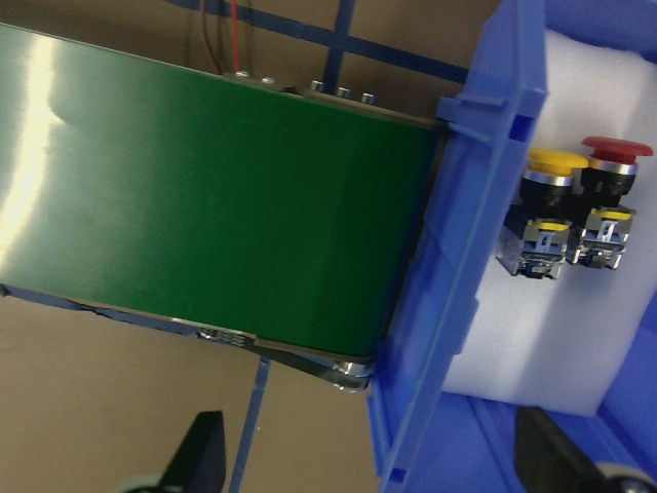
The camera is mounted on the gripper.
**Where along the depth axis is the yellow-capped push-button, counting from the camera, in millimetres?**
Roughly 298 millimeters from the viewpoint.

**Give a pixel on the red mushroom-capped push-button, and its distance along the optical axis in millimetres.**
(x=606, y=205), 296 millimeters

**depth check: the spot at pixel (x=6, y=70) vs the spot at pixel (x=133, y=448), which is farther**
The spot at pixel (x=133, y=448), by depth.

